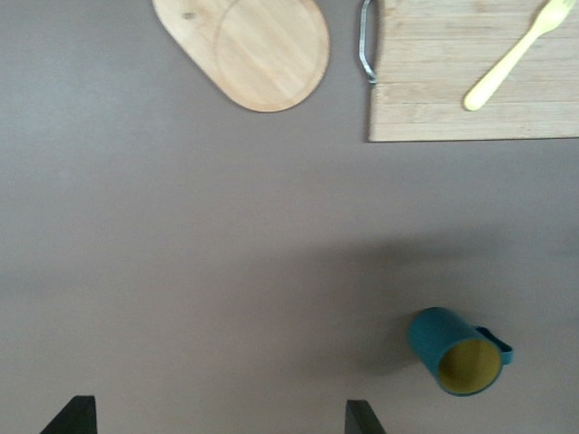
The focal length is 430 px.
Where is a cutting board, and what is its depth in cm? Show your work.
Pixel: (260, 47)
Edge pixels: (187, 53), (328, 53)
Span in pixels = 328 - 187 = 141 px
Real span: about 16.0 cm
Distance from the camera = focal length * real span / span in pixels = 430 * 16.0 / 141 = 48.8 cm
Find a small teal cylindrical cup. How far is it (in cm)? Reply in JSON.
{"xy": [464, 356], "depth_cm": 55.1}
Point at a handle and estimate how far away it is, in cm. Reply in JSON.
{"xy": [476, 98], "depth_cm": 48.5}
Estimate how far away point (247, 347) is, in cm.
59.3
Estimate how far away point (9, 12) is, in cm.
46.3
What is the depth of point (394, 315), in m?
0.588
